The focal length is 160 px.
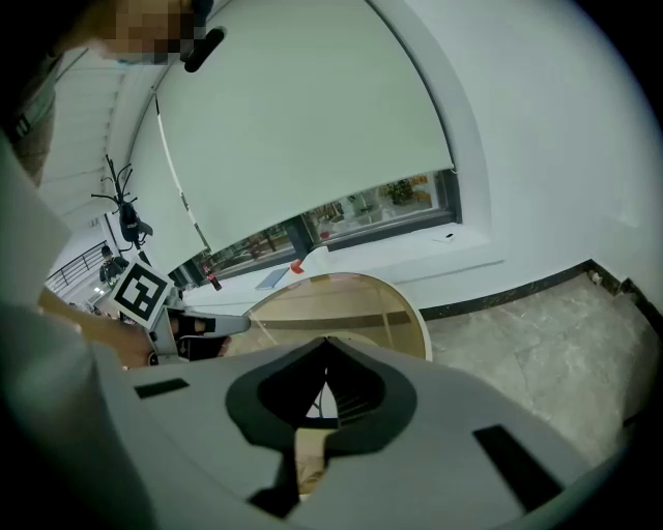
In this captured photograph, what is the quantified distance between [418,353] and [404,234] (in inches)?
27.65

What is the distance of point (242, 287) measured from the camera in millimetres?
1025

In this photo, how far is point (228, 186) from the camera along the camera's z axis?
2.708 feet

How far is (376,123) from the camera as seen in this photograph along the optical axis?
1.701ft

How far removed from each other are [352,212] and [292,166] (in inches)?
18.82

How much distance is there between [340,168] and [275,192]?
1.204 feet

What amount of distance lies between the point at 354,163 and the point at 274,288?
0.744 meters

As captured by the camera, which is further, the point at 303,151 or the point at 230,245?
the point at 230,245

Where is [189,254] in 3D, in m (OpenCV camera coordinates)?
(-1.429, -0.090, 1.286)

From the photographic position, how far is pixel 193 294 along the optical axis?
1498mm

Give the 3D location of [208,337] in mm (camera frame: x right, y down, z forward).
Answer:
(-167, 104, 173)

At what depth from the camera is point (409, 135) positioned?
50.6 cm

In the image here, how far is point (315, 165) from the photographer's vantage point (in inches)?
26.20

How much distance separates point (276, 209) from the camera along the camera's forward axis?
0.825m

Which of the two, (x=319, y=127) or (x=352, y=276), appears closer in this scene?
(x=352, y=276)

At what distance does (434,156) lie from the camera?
51.8cm

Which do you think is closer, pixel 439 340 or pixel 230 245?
pixel 439 340
